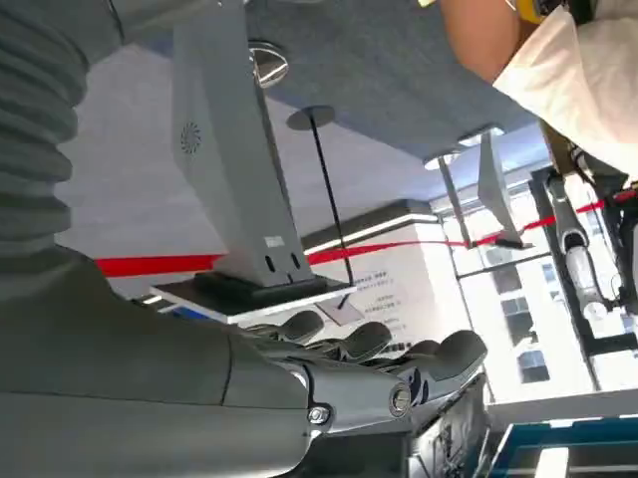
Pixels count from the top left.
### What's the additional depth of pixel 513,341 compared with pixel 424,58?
around 3.50 m

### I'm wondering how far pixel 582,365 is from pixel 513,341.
around 0.87 m

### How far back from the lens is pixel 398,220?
around 5.47 m

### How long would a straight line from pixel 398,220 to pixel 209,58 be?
around 4.46 m

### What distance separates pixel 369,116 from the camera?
around 2.68 m

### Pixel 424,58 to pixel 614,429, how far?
around 3.17 m

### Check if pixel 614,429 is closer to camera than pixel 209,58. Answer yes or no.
no

